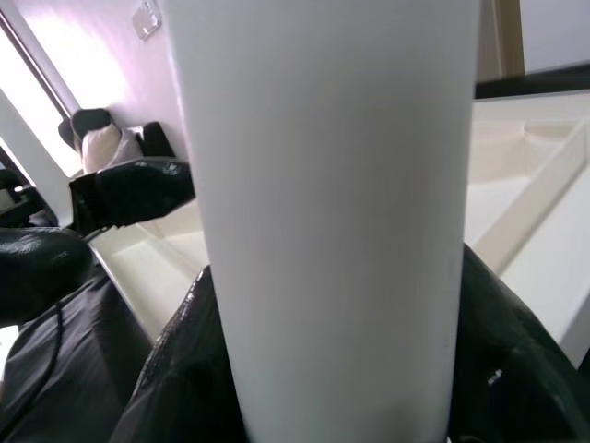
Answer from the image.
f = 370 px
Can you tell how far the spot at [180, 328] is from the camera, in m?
0.063 metres
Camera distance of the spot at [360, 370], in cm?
5.4 centimetres
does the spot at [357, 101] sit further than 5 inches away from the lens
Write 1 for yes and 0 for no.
0
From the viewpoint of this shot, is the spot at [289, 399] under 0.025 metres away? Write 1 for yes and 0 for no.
0
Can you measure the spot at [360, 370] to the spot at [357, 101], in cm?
3.8 centimetres
